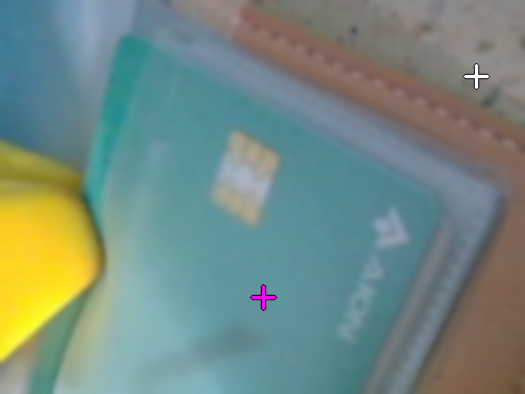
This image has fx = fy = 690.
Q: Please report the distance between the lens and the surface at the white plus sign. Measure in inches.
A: 3.2
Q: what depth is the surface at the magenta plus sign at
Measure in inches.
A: 3.7
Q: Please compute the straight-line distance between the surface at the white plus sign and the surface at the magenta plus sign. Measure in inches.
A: 1.6
